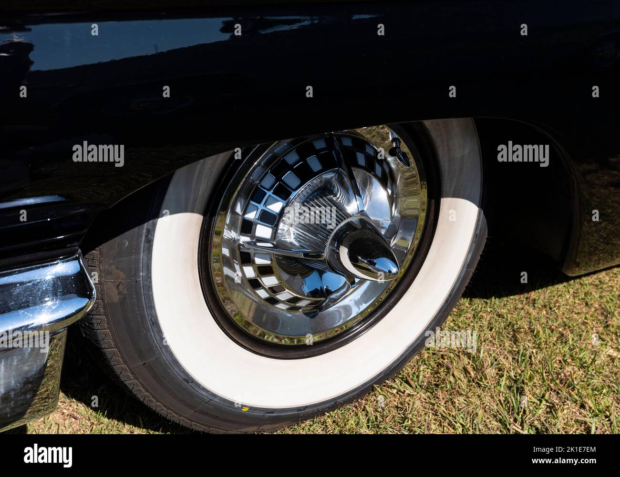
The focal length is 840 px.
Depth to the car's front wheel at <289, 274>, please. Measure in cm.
134.4
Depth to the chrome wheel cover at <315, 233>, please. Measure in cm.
130.3
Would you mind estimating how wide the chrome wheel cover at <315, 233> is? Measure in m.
0.387
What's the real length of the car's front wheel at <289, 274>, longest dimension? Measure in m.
0.646
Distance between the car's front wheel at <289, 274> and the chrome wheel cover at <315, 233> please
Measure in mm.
86
